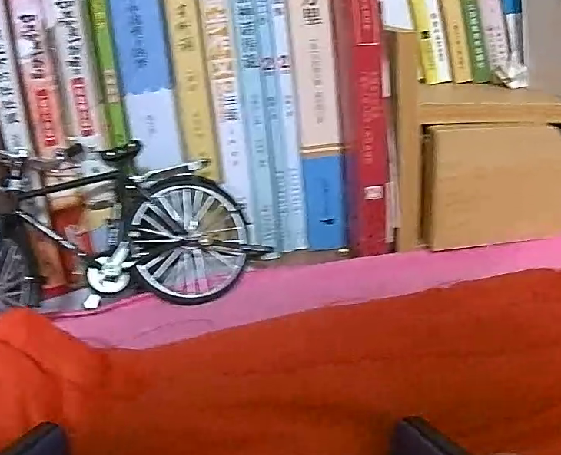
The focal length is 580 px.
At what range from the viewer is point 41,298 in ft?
0.824

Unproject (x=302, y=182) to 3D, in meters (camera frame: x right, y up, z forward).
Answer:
(0.012, 0.026, 0.322)

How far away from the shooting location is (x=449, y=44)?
0.335 m

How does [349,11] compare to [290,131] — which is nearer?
[349,11]

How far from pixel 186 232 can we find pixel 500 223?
17.1cm

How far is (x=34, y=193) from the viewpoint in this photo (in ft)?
0.892

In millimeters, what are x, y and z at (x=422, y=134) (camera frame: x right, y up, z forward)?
(73, 49, 290)

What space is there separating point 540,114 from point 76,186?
25.1cm

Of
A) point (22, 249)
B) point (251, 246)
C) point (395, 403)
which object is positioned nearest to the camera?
point (395, 403)

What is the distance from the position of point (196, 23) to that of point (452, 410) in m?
0.233

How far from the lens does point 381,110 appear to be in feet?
0.915

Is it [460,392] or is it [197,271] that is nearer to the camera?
[460,392]

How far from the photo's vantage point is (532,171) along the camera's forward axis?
29.4 cm

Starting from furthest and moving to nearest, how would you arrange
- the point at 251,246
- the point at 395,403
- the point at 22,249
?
the point at 251,246, the point at 22,249, the point at 395,403

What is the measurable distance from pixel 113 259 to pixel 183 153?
2.84 inches

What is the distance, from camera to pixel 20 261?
254 millimetres

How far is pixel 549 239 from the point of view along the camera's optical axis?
310 mm

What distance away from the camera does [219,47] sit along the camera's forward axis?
29.2cm

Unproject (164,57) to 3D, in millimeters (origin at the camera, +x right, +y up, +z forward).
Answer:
(-61, 92, 295)

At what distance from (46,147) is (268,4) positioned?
0.137 m

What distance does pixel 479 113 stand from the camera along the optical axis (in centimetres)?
28.9

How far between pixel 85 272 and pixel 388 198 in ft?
0.523

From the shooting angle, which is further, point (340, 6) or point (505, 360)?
point (340, 6)
